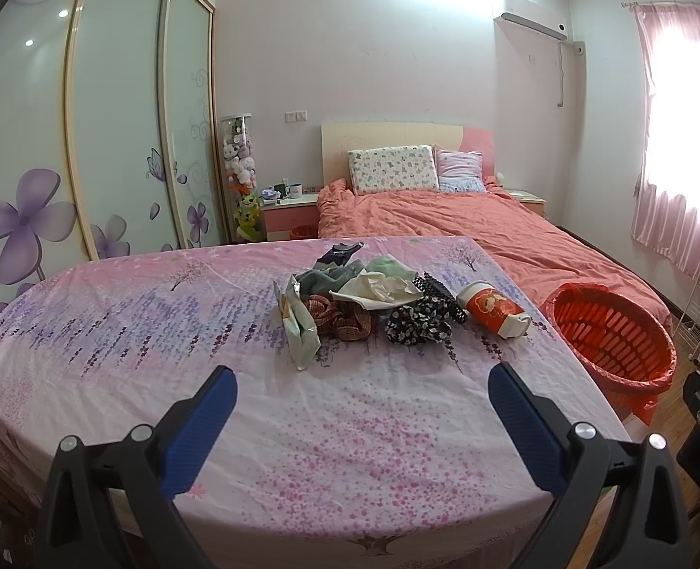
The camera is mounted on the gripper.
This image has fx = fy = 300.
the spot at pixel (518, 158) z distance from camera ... 241 cm
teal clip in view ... N
